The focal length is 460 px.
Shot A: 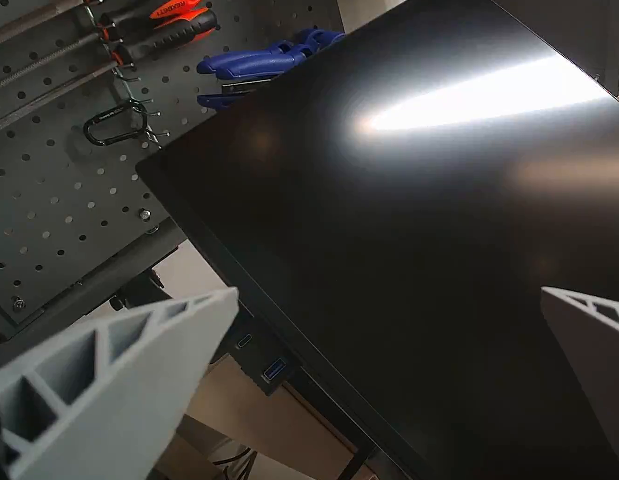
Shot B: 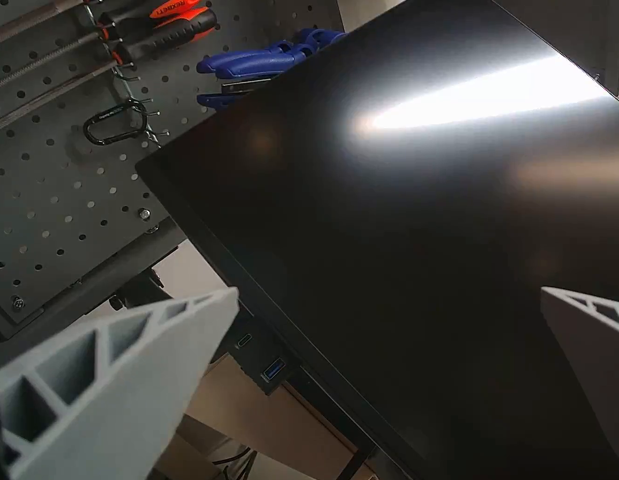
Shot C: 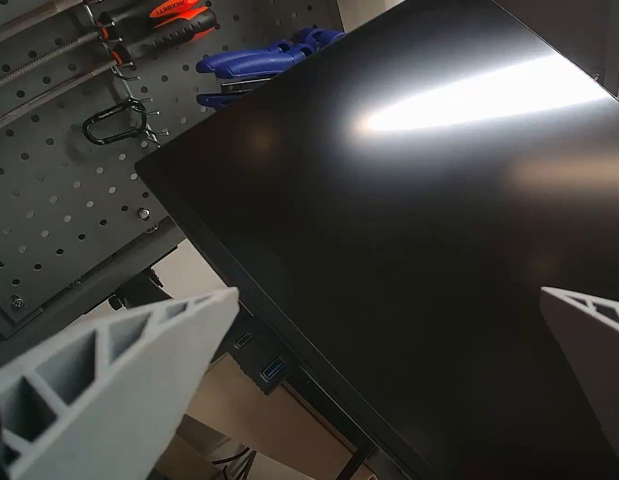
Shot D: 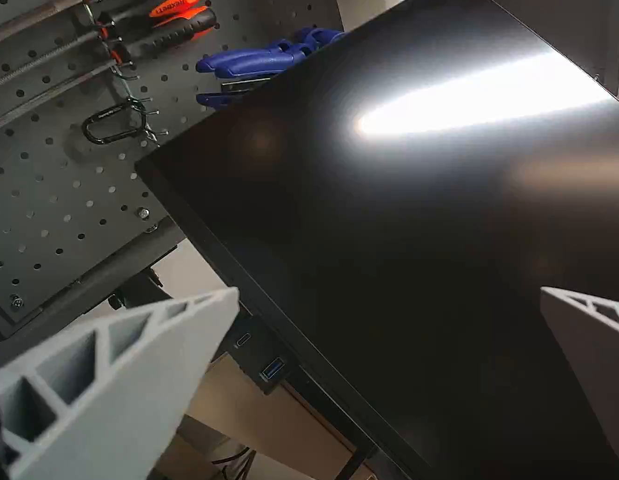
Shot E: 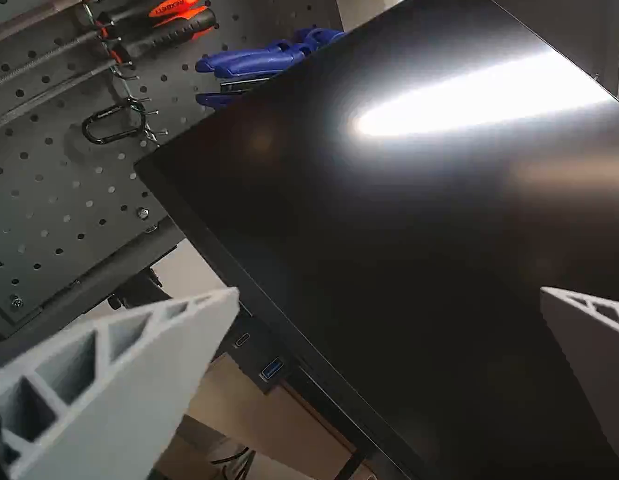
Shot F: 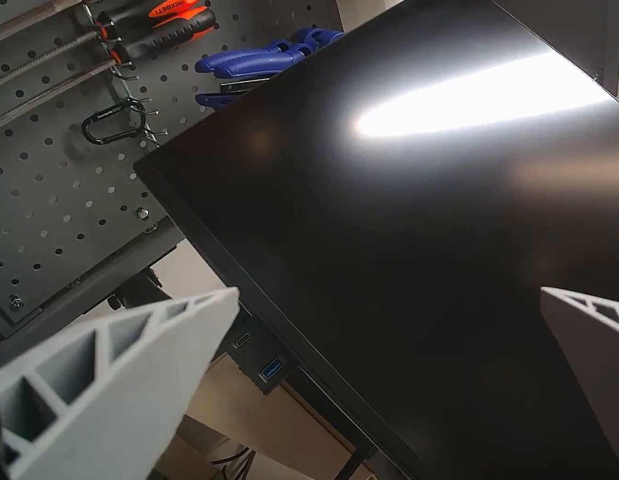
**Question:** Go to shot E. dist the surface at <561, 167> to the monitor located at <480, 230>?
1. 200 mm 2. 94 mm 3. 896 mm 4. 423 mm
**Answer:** 2

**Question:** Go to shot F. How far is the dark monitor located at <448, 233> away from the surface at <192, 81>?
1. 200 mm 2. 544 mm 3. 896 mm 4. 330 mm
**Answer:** 4

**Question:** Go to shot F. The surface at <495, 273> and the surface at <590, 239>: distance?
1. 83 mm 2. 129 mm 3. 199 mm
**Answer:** 1

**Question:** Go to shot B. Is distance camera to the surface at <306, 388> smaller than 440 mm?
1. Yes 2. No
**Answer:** 2

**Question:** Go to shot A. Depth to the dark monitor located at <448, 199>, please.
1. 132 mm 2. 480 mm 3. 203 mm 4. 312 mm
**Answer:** 4

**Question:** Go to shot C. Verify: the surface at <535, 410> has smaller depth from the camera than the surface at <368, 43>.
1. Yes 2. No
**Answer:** 1

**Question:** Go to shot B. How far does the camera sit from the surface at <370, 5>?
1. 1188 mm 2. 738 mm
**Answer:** 2

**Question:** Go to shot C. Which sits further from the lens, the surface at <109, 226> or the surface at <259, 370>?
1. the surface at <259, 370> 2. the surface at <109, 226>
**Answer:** 2

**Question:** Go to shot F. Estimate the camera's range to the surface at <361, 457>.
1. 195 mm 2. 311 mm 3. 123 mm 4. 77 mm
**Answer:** 2

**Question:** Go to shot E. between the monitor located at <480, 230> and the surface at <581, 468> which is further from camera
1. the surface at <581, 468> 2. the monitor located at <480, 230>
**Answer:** 2

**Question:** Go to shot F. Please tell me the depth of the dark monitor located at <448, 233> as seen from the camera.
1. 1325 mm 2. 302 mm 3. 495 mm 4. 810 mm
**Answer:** 2

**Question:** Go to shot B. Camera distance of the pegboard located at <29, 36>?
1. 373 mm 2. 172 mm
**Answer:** 1

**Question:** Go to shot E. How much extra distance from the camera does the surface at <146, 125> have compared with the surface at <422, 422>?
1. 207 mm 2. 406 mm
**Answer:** 1

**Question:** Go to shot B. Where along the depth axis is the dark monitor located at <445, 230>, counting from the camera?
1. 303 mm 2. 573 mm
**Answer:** 1

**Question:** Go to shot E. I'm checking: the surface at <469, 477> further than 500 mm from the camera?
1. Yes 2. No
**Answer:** 2

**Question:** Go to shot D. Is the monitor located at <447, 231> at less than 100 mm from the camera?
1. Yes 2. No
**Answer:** 2

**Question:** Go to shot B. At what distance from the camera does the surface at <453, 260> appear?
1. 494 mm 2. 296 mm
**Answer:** 2

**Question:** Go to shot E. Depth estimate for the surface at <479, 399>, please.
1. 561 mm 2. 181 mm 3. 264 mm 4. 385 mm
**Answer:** 3

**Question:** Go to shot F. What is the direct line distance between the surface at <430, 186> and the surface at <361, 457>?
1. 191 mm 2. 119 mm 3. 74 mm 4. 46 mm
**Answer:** 1

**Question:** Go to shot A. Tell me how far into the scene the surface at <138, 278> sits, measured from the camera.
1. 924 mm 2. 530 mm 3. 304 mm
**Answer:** 2

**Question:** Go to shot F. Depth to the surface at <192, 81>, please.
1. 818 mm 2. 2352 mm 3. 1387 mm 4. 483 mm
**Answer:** 4

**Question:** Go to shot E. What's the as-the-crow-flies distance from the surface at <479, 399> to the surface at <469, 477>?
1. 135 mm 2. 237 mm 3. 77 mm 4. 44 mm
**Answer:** 4

